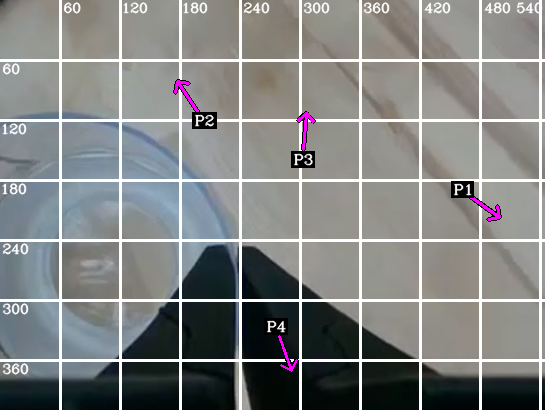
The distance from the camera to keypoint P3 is 43 centimetres.
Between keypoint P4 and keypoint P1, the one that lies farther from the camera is keypoint P1.
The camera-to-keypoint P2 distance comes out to 47 centimetres.
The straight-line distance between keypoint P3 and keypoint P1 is 16 centimetres.
